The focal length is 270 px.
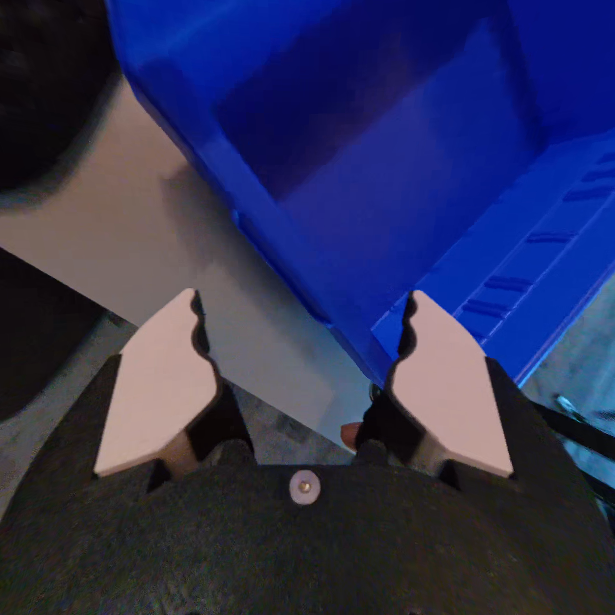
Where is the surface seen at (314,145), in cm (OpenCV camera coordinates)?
(0.4, -10.6, 17.2)

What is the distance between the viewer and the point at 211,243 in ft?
0.537

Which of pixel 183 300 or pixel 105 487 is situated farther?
pixel 183 300

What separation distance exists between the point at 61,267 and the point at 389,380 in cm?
17.1

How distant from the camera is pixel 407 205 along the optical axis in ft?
0.680

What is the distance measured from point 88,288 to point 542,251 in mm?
278

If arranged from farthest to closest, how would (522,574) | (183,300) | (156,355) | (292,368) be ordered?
(292,368) → (183,300) → (156,355) → (522,574)

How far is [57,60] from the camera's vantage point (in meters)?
0.110

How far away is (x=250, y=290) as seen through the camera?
17.8cm

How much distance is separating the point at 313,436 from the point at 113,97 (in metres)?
1.200

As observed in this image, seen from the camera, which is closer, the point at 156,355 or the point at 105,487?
the point at 105,487

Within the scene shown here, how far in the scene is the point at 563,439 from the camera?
185.4 cm

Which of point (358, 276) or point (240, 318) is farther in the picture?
point (358, 276)

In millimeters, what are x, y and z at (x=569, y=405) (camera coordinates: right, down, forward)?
(1703, 636, 1755)

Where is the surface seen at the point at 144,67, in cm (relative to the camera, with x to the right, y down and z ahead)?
(-5.2, -7.7, 8.3)

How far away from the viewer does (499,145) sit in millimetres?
229

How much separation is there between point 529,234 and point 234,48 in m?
0.220

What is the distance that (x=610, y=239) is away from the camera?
0.512ft

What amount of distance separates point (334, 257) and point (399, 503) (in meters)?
0.162

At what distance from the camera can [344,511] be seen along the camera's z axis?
47mm

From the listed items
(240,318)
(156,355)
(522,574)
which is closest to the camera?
(522,574)

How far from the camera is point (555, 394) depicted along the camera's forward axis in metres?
1.755

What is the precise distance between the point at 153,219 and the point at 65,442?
0.125m
